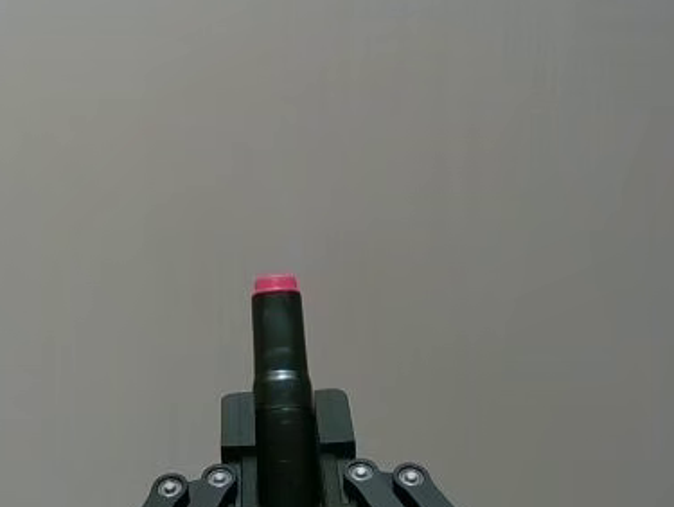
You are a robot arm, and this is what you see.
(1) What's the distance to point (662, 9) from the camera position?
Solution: 0.253 meters
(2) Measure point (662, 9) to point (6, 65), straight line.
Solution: 0.262 meters
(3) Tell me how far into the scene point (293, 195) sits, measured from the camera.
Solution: 0.270 meters
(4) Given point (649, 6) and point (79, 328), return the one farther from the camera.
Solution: point (79, 328)
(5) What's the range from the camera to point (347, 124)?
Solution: 0.264 meters
